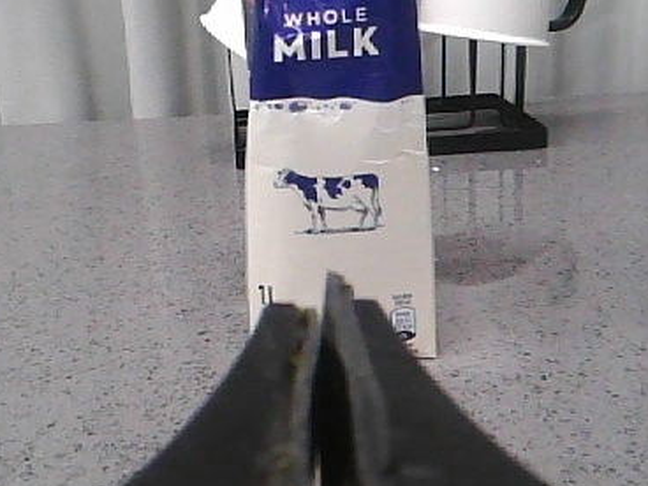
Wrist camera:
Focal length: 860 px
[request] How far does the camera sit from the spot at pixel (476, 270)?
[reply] Around 17.1 inches.
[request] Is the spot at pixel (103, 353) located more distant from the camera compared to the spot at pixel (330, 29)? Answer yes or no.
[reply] Yes.
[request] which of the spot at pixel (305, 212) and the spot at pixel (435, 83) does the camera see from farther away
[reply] The spot at pixel (435, 83).
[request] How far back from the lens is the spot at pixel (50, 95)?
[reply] Around 30.6 inches.
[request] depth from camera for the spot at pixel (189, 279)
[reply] Around 17.4 inches.
